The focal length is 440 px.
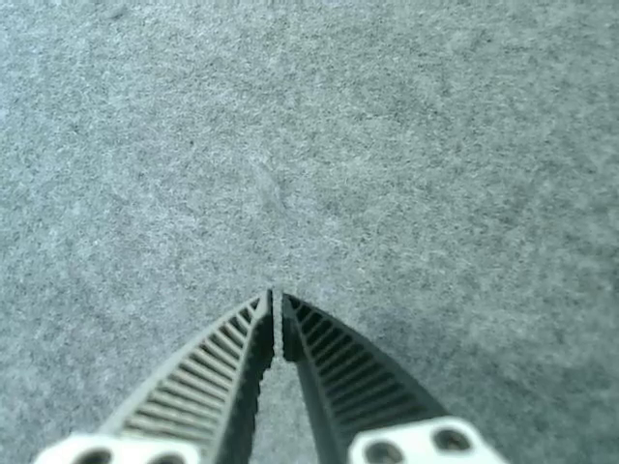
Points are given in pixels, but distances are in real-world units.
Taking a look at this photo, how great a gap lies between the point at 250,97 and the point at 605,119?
15.5 centimetres

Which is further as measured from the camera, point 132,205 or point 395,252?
point 132,205

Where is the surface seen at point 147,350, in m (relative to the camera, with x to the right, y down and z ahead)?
(-0.065, 0.048, 0.179)

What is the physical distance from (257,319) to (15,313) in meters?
0.143

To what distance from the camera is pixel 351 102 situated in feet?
0.665

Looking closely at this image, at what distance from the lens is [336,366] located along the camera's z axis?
0.100 meters

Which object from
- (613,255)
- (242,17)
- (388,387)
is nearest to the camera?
(388,387)

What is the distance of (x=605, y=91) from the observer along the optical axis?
180 millimetres

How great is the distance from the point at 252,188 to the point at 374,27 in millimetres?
101

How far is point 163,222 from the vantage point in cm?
19.9

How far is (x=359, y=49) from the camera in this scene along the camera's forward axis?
213 mm

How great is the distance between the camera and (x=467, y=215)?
173 mm

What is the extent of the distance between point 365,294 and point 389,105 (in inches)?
3.45

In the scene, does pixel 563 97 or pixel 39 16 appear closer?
pixel 563 97

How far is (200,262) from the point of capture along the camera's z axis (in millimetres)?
188

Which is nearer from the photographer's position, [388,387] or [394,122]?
[388,387]

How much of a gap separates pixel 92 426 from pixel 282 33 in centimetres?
20.1

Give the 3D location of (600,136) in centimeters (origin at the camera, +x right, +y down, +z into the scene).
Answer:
(11.6, -3.8, 17.3)

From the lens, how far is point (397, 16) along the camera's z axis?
21.5cm

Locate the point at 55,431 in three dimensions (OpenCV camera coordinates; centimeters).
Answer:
(-10.0, 7.9, 17.4)

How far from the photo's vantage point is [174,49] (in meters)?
0.238

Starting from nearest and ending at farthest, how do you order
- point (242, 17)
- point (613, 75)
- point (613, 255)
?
point (613, 255) < point (613, 75) < point (242, 17)

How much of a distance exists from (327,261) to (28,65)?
220mm
